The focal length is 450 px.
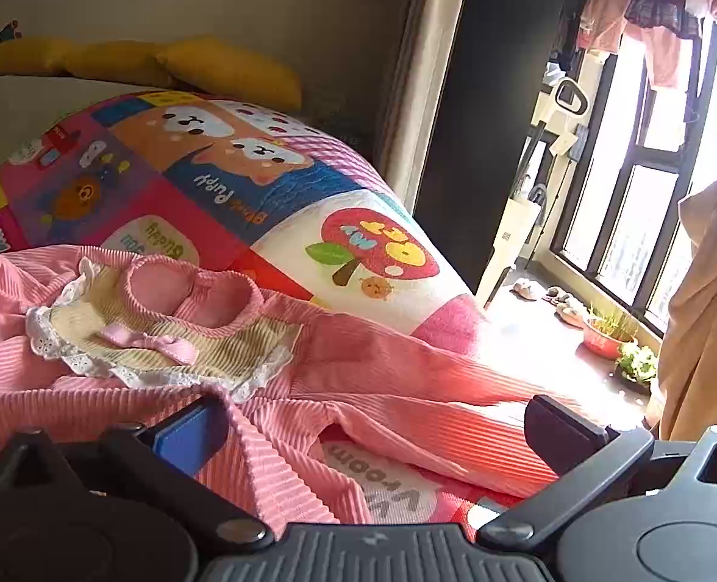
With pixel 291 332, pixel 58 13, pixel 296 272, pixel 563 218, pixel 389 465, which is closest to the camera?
pixel 389 465

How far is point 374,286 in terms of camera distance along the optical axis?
1.400 ft

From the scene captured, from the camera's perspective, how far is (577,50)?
2330 millimetres

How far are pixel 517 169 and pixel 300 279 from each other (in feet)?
2.817

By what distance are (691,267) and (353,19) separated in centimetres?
113.4

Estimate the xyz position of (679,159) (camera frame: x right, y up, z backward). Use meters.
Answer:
(1.873, 0.778, -2.103)

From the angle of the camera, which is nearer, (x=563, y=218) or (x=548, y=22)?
(x=548, y=22)

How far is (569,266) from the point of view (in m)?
3.121

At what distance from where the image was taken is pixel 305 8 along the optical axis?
1195mm

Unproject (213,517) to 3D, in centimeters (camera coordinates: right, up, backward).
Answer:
(-2.2, -3.4, -6.1)

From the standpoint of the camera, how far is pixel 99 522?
5.3 centimetres

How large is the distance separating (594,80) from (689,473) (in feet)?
12.727

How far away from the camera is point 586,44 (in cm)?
200.2

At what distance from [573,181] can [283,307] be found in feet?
11.868

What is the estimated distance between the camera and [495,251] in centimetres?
145.9

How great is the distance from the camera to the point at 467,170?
1066 mm

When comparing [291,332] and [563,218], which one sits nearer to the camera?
[291,332]

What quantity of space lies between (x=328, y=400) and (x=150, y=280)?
0.712 feet

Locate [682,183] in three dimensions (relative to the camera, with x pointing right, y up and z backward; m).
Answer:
(1.841, 0.617, -2.065)

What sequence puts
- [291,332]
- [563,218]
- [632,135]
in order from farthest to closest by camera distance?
[563,218] → [632,135] → [291,332]

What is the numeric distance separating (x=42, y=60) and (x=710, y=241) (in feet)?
5.858

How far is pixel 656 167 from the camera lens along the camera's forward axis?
2.349 meters

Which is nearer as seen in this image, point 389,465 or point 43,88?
point 389,465
